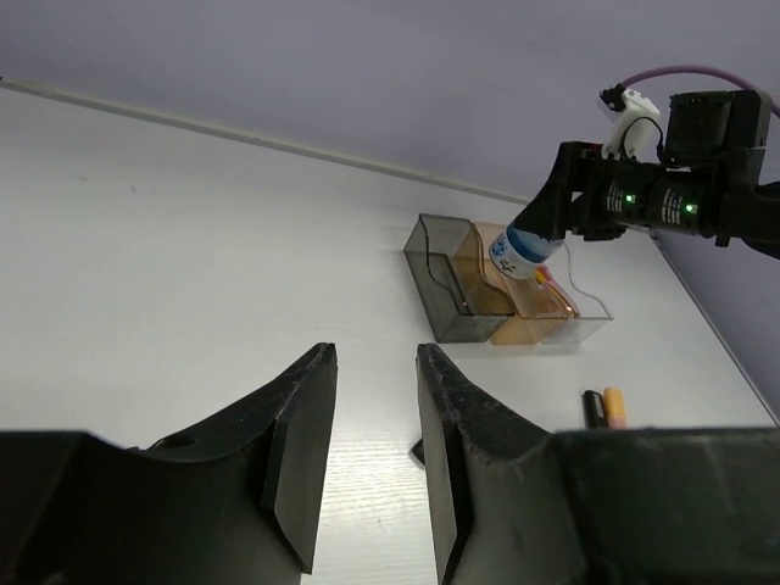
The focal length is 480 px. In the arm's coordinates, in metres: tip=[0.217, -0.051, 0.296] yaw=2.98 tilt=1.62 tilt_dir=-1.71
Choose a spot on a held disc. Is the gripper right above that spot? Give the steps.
Held disc: pixel (522, 250)
Spot straight below the gripper: (245, 567)
Gap right in the image ≈ 0.238 m
Gap up in the image ≈ 0.328 m
Image right, in the arm's axes = (cos(yaw), sin(yaw)) = (cos(2.98), sin(2.98)) = (-0.987, 0.161)
Image up, in the arm's axes = (-sin(yaw), cos(yaw)) = (-0.161, -0.987)
Move = gap right × image right + gap up × image up = 0.238 × (-0.987, 0.161) + 0.328 × (-0.161, -0.987) = (-0.288, -0.285) m
Goal = tip + move = (0.217, -0.051) + (-0.288, -0.285) = (-0.071, -0.336) m
Distance to move = √((-0.288)² + (-0.285)²) = 0.405 m
Lined up (within 0.02 m)? 0.405 ≥ 0.02, so no
